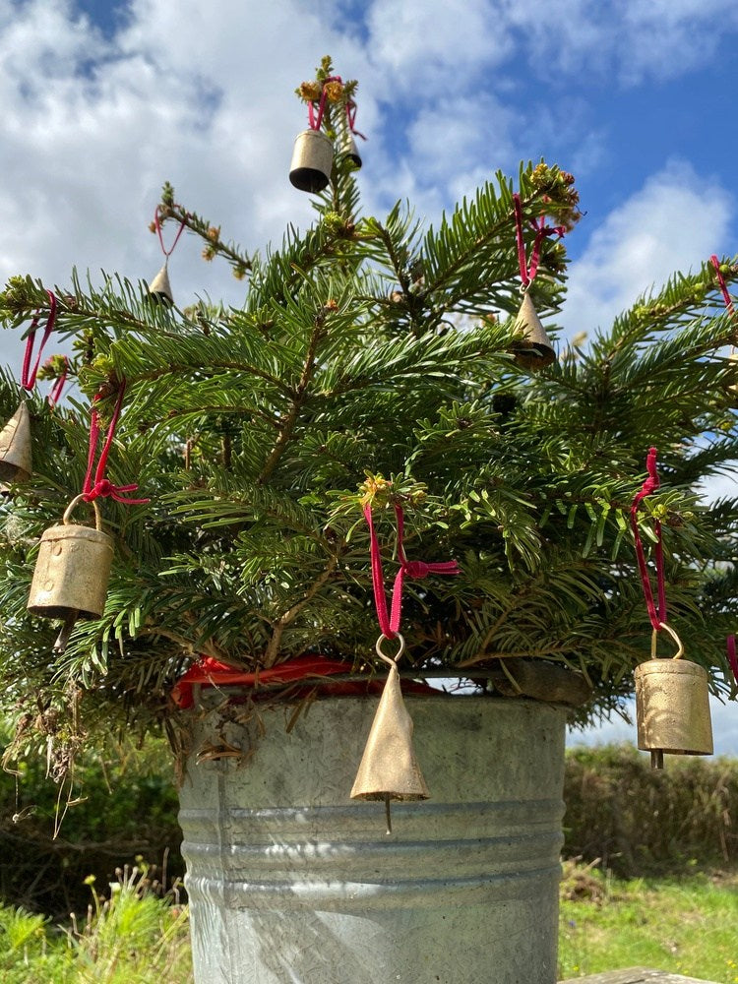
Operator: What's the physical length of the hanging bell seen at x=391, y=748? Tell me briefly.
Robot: Around 8.9 cm long.
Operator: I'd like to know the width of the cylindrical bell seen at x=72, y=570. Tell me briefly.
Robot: It's about 3.5 cm across.
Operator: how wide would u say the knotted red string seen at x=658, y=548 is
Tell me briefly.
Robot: About 1.3 cm.
